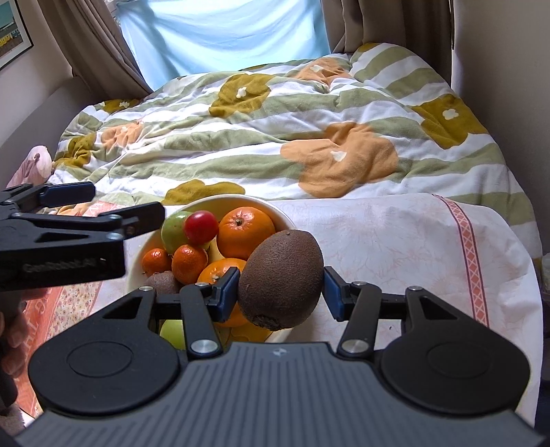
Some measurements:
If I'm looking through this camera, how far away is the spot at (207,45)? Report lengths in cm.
roughly 120.2 cm
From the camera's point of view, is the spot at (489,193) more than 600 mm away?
no
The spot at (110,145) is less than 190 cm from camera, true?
yes
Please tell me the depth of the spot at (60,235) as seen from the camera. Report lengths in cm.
roughly 8.2 cm
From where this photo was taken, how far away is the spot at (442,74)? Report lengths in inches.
roughly 36.6 in
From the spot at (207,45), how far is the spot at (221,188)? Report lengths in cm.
roughly 109.6 cm
